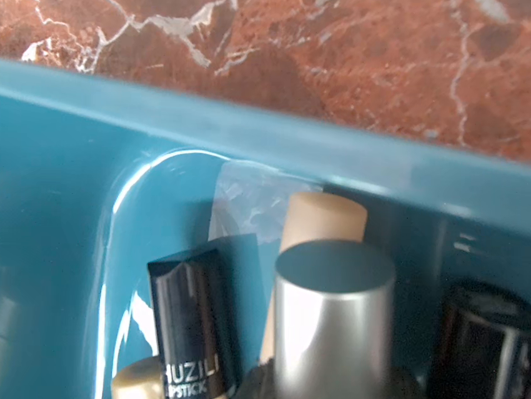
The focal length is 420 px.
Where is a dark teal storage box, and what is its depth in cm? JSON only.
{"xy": [35, 178], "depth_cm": 12.0}
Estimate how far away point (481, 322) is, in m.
0.084
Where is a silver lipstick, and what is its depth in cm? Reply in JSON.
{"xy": [335, 279], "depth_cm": 7.4}
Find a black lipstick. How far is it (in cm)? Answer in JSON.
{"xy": [188, 274], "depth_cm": 11.9}
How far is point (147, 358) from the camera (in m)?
0.135
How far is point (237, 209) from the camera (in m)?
0.127
